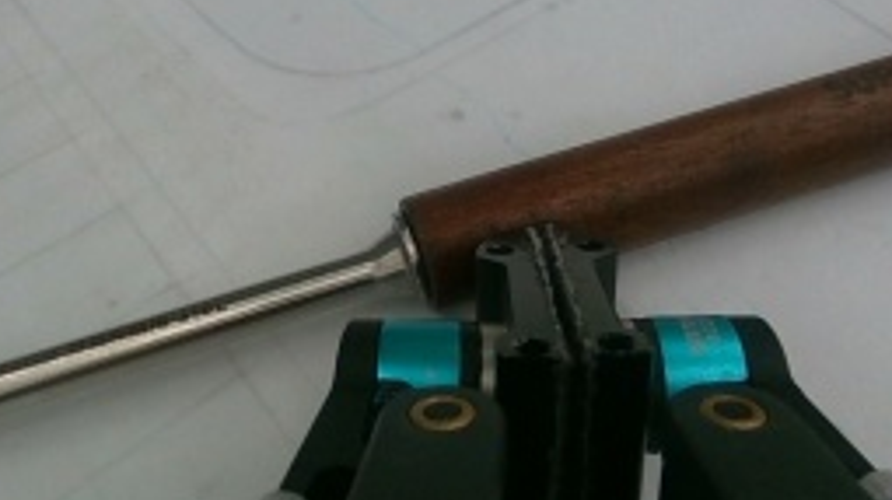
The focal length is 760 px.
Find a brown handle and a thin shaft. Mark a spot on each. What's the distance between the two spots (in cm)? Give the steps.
Brown handle: at (634, 187), depth ≈ 10.0 cm
Thin shaft: at (78, 358), depth ≈ 11.0 cm
Offset in the image plane ≈ 8.2 cm
Depth offset = 11.0 - 10.0 = 1.0 cm
Total distance = sqrt(offset in the image plane^2 + depth offset^2) = sqrt(8.2^2 + 1.0^2) = 8.3 cm
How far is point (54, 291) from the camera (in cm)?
11.7
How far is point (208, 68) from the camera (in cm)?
14.2
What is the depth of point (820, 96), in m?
0.12
